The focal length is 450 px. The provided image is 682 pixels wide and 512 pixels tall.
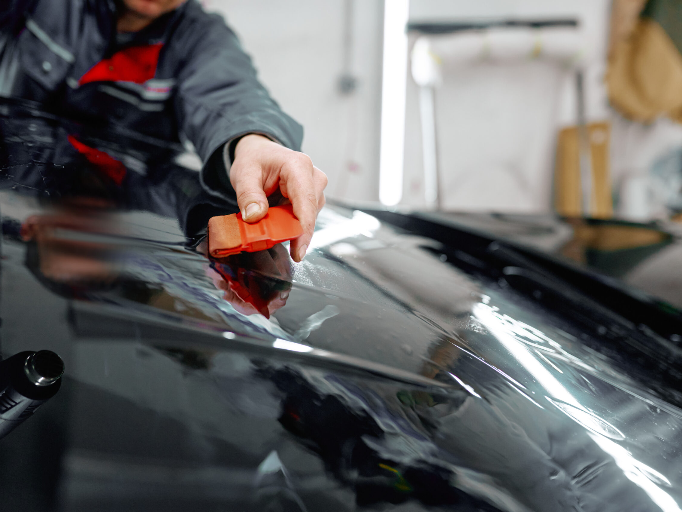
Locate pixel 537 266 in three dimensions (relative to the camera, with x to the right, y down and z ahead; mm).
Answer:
(326, 17, 756)

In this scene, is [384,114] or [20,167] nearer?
[20,167]

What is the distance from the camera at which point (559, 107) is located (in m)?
2.44

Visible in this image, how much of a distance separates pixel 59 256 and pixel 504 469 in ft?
0.99

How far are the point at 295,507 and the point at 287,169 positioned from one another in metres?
0.29

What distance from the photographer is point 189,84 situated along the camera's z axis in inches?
28.0

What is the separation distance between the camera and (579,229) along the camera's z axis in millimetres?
866

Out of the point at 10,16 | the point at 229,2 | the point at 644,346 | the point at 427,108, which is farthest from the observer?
the point at 427,108

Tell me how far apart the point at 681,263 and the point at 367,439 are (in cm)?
64

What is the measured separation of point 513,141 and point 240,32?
4.91 ft

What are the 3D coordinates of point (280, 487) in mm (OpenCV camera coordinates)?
(-34, 131, 253)

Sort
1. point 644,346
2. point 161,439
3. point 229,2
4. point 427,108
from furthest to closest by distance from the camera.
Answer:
point 427,108, point 229,2, point 644,346, point 161,439

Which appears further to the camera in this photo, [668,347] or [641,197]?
[641,197]

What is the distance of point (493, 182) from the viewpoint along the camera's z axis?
2.48 metres

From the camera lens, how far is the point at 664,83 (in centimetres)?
231

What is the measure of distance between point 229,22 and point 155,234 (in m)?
1.89

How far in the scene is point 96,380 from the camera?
0.26 m

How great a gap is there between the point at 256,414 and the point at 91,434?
3.7 inches

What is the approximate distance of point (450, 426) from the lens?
0.27m

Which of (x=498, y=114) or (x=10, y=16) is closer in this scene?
(x=10, y=16)

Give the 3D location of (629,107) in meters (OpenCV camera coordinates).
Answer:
(1.54, -0.79, 2.44)

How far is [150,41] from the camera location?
75 centimetres

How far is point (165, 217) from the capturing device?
388 mm
